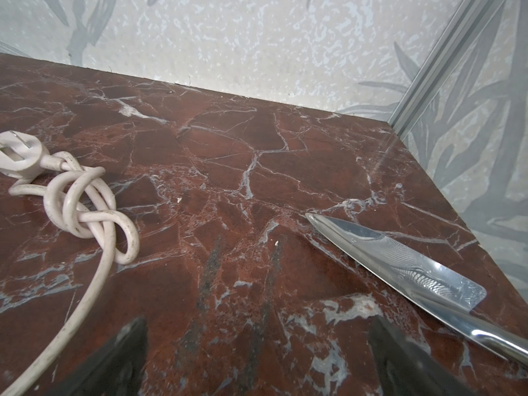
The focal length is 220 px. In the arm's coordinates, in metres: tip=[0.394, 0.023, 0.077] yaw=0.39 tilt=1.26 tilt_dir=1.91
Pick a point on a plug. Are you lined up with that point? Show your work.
Plug: at (16, 151)
Going straight down, the gripper lands at: (237, 365)
Error right in the picture: about -0.196 m
Error up in the picture: about 0.130 m
Picture right, in the arm's axes = (cos(yaw), sin(yaw)) = (cos(0.39), sin(0.39)) = (0.925, 0.380)
Picture up, in the arm's axes = (-sin(yaw), cos(yaw)) = (-0.380, 0.925)
Move = error right * picture right + error up * picture up = -0.196 * (0.925, 0.380) + 0.130 * (-0.380, 0.925) = (-0.231, 0.046) m
Goal = tip + move = (0.394, 0.023) + (-0.231, 0.046) = (0.163, 0.069) m
Distance to move = sqrt((-0.231)^2 + 0.046^2) = 0.236 m
Lined up (within 0.02 m)? 0.236 >= 0.02, so no
